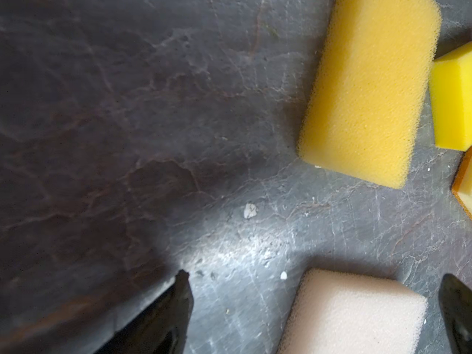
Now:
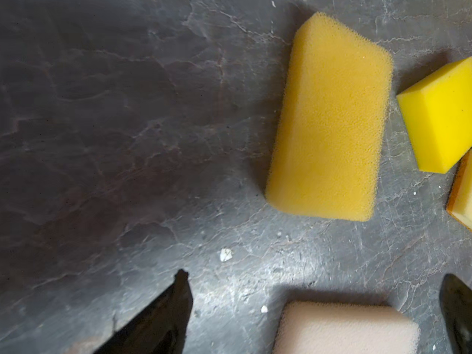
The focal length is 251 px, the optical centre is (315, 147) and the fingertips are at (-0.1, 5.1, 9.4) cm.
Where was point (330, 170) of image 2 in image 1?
[375, 126]
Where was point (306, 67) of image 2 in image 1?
out of view
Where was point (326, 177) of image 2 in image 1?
[370, 134]
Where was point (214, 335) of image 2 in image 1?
[230, 302]
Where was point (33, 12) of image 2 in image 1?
out of view
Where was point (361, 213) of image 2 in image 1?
[395, 179]
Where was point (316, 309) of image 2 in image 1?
[336, 278]
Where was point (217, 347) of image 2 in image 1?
[231, 315]
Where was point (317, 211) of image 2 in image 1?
[356, 171]
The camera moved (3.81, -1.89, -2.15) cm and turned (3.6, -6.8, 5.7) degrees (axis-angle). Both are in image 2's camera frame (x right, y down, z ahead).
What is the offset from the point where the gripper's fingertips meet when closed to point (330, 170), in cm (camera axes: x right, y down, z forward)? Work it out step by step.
In image 1: (375, 126)
Lens distortion: small
Corrected for the turn = (375, 126) rotated by (-3.6, 6.8, -5.7) degrees = (405, 134)
Shift in x = 405 - 330 = 75 px
Pixels from centre = 405 - 315 = 90 px
Depth = (focal length * move right - pixels from centre * move ahead) / shift = (251 * 3.81 - 90 * (-2.15)) / 75 = (956.31 - (-193.5)) / 75 = 1149.81 / 75 = 15.3 cm
Right of the camera = (x - centre x) * depth / focal length = (330 - 315) * 15.3 / 251 = 0.9 cm
Down from the camera = (y - centre y) * depth / focal length = (170 - 147) * 15.3 / 251 = 1.4 cm
From the fingertips = (right, down, depth) - fingertips = (0.9, 1.4, 15.3) - (-0.1, 5.1, 9.4) = (1.0, -3.7, 5.9) cm
Between the fingers? no
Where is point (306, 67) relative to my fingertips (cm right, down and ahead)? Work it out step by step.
In image 1: out of view, so can't triangulate
Depth: about 14.5 cm
Right of the camera: about -0.5 cm
Down from the camera: about -4.3 cm
From the fingertips = (right, down, depth) - fingertips = (-0.5, -4.3, 14.5) - (-0.1, 5.1, 9.4) = (-0.4, -9.4, 5.1) cm
Between the fingers? no
